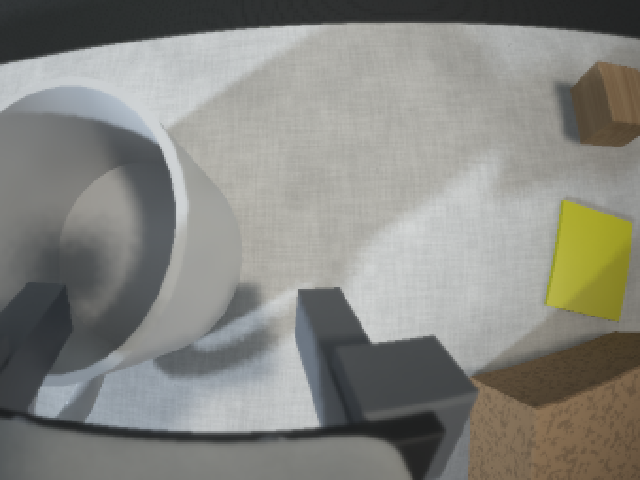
For my depth test, please say which of the box near x=559, y=429 and the block near x=610, y=104 is the farther object.
Answer:
the block
camera to the tile near x=589, y=263 distance pls
In inches, please.
Answer:
around 6.6 in
So how far away from us is the mug near x=85, y=229 in this picture in inches?
Answer:
around 6.4 in
Give the depth of the spot at pixel x=106, y=206 relative to the camera. In inches, please.
Answer:
around 6.5 in
Find the depth of the spot at pixel x=119, y=182. In inches, please.
Answer:
around 6.6 in
From the viewpoint of this shot, is the spot at pixel x=369, y=127 under 4 in away?
Answer:
no
Tell me if the spot at pixel x=42, y=411 is nearer to the camera than 3 in.
Answer:
no
